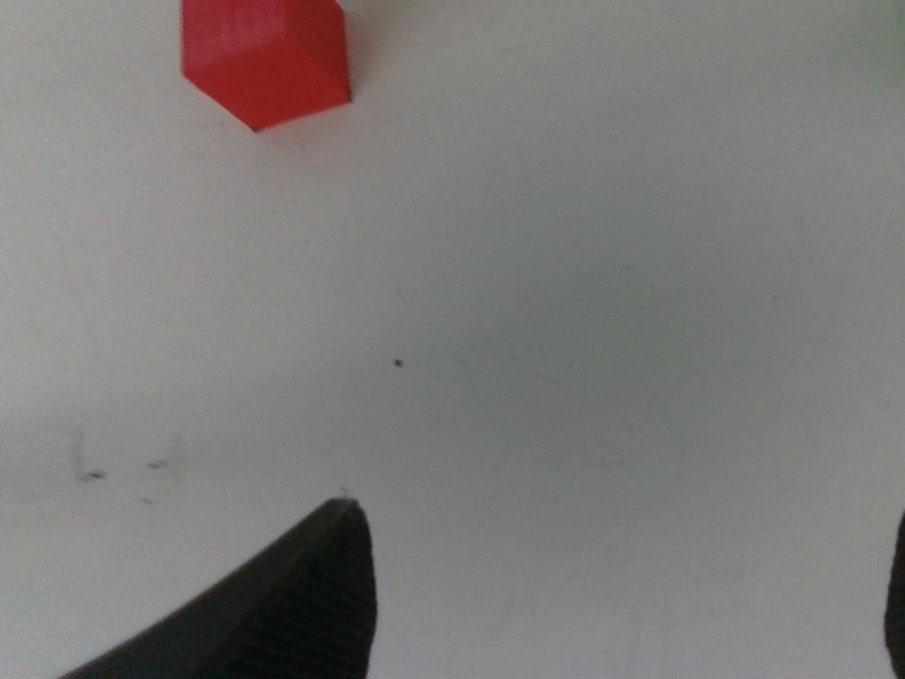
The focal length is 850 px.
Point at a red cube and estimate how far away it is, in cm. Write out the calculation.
Pixel: (264, 46)
Edge pixels: (183, 65), (347, 65)
Apparent span = 347 - 183 = 164 px
Physical span ~ 6.7 cm
Distance = focal length * physical span / apparent span = 850 * 6.7 / 164 = 34.7 cm
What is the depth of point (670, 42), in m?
0.356
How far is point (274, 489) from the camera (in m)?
0.347
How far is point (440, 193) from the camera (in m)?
0.365
